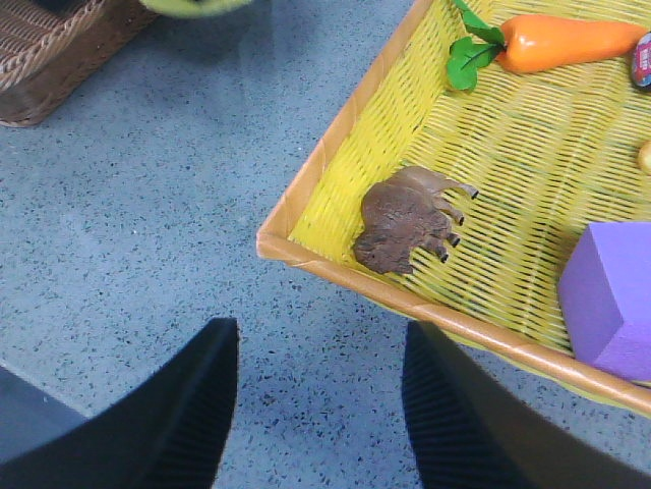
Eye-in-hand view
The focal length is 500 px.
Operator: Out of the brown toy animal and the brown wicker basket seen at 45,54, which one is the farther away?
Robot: I think the brown wicker basket.
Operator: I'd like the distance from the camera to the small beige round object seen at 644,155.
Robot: Depth: 35 centimetres.
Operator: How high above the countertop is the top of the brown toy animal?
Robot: It reaches 4 centimetres.
